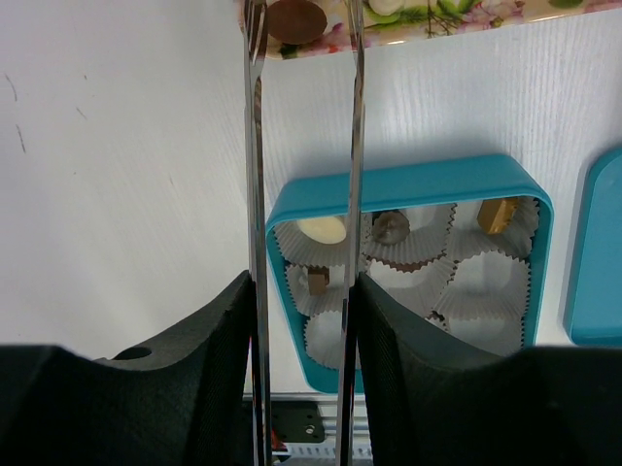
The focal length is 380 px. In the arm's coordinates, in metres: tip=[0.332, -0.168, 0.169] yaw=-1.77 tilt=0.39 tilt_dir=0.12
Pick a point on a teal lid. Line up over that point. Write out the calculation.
Teal lid: pixel (593, 320)
Going straight down, the gripper lands at: (331, 158)
Gap right in the picture ≈ 0.236 m
Gap up in the picture ≈ -0.137 m
Picture right, in the arm's axes = (cos(yaw), sin(yaw)) = (cos(-1.77), sin(-1.77)) = (-0.198, -0.980)
Picture up, in the arm's axes = (-sin(yaw), cos(yaw)) = (0.980, -0.198)
Move = gap right · picture right + gap up · picture up = 0.236 · (-0.198, -0.980) + (-0.137) · (0.980, -0.198) = (-0.181, -0.204) m
Goal = tip + move = (0.332, -0.168) + (-0.181, -0.204) = (0.151, -0.372) m
Distance to move = √((-0.181)² + (-0.204)²) = 0.273 m
Lined up to begin with (within 0.02 m)? 0.273 ≥ 0.02, so no
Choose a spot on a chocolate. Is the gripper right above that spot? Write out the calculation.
Chocolate: pixel (392, 225)
Going straight down, the gripper lands at: (331, 158)
Gap right in the picture ≈ 0.049 m
Gap up in the picture ≈ -0.044 m
Picture right, in the arm's axes = (cos(yaw), sin(yaw)) = (cos(-1.77), sin(-1.77)) = (-0.198, -0.980)
Picture up, in the arm's axes = (-sin(yaw), cos(yaw)) = (0.980, -0.198)
Move = gap right · picture right + gap up · picture up = 0.049 · (-0.198, -0.980) + (-0.044) · (0.980, -0.198) = (-0.053, -0.039) m
Goal = tip + move = (0.332, -0.168) + (-0.053, -0.039) = (0.279, -0.207) m
Distance to move = √((-0.053)² + (-0.039)²) = 0.066 m
Lined up (within 0.02 m)? 0.066 ≥ 0.02, so no
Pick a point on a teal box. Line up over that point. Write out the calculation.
Teal box: pixel (489, 177)
Going straight down, the gripper lands at: (331, 158)
Gap right in the picture ≈ 0.102 m
Gap up in the picture ≈ 0.004 m
Picture right, in the arm's axes = (cos(yaw), sin(yaw)) = (cos(-1.77), sin(-1.77)) = (-0.198, -0.980)
Picture up, in the arm's axes = (-sin(yaw), cos(yaw)) = (0.980, -0.198)
Move = gap right · picture right + gap up · picture up = 0.102 · (-0.198, -0.980) + 0.004 · (0.980, -0.198) = (-0.016, -0.101) m
Goal = tip + move = (0.332, -0.168) + (-0.016, -0.101) = (0.316, -0.269) m
Distance to move = √((-0.016)² + (-0.101)²) = 0.102 m
Lined up to begin with (within 0.02 m)? 0.102 ≥ 0.02, so no
